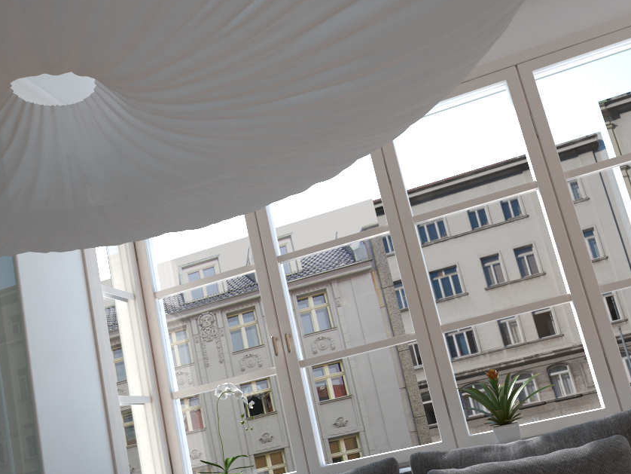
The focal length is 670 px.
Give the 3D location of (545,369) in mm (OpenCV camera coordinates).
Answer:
(18647, 10732, 53526)

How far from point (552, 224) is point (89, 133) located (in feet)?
7.92

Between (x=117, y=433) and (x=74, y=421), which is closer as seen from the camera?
(x=74, y=421)

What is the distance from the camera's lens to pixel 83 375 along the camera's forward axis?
2.73m

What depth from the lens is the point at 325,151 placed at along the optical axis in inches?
44.8

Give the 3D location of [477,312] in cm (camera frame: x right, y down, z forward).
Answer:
(1390, 646, 5697)

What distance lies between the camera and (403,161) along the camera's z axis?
95.1 ft

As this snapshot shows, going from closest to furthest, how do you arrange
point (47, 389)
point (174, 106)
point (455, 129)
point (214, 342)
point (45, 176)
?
point (174, 106) → point (45, 176) → point (47, 389) → point (455, 129) → point (214, 342)

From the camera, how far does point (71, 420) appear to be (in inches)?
101

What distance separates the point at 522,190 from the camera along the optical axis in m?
3.06

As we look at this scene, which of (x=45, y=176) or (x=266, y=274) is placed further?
(x=266, y=274)

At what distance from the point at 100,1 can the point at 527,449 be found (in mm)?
2071

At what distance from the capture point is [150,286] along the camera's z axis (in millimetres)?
3440

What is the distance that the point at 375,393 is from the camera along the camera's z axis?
191ft

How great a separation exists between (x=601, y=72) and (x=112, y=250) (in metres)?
25.7

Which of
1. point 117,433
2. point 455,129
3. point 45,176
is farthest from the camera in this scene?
point 455,129

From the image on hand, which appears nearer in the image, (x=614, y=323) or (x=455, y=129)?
(x=455, y=129)

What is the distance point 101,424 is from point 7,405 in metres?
0.56

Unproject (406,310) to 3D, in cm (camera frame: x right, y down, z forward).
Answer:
(816, 664, 5967)

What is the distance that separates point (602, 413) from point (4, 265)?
2459 mm

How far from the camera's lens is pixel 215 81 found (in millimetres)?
844

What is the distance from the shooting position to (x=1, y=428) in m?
2.19

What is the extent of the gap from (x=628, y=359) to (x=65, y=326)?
54.6 meters
